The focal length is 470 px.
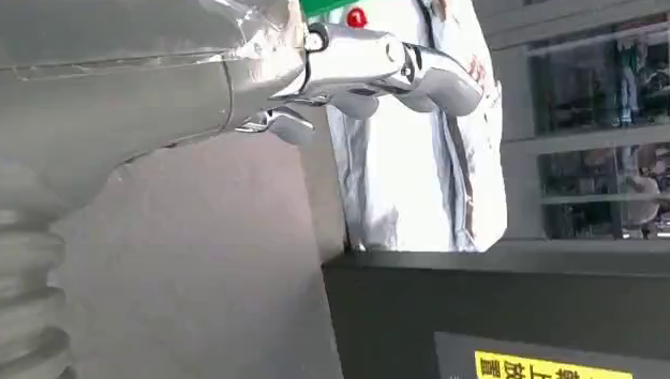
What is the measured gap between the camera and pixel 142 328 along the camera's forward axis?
0.23 metres

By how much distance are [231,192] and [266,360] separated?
11.1cm

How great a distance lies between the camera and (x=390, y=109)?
1.283ft

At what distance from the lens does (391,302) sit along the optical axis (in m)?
0.32

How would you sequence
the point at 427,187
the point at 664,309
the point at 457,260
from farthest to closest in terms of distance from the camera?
the point at 427,187, the point at 457,260, the point at 664,309

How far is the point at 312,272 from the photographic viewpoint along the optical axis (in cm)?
34.1

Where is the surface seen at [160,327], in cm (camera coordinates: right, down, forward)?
(-9.1, 7.2, 24.2)

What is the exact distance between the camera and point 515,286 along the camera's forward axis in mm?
261

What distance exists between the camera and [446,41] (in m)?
0.44

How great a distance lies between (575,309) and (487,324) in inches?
2.07

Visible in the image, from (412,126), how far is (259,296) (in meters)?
0.20

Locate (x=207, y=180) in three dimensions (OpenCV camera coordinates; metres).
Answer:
(-0.074, -0.005, 0.276)

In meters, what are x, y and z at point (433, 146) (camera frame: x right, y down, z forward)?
(0.095, -0.041, 0.440)

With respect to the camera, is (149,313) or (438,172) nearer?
(149,313)

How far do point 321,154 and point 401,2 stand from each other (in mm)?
173

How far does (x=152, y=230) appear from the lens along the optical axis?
9.68 inches

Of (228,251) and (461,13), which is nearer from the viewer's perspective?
(228,251)

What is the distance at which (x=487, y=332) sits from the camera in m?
0.28

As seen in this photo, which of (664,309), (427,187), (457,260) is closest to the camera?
(664,309)

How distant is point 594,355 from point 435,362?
0.10 meters

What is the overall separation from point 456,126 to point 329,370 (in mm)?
251

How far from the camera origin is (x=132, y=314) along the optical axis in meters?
0.23

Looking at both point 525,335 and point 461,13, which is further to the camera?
point 461,13
